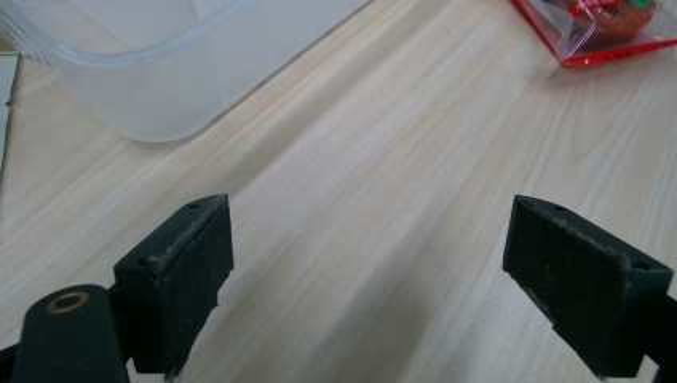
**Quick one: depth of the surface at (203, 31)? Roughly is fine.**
10 centimeters.

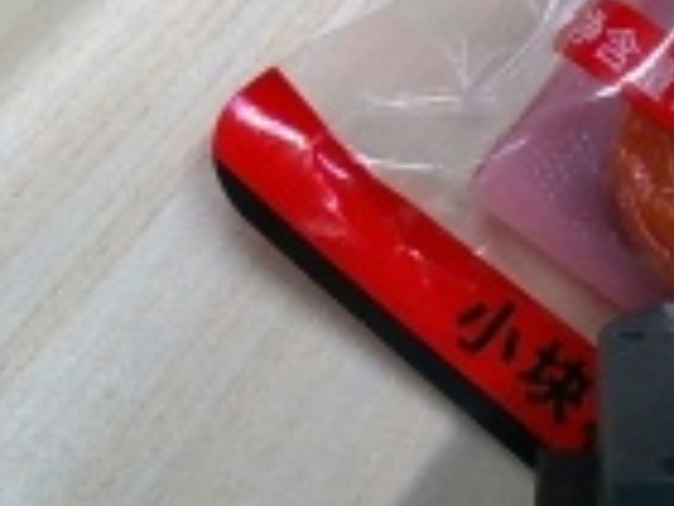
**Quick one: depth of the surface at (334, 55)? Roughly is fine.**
13 centimeters.

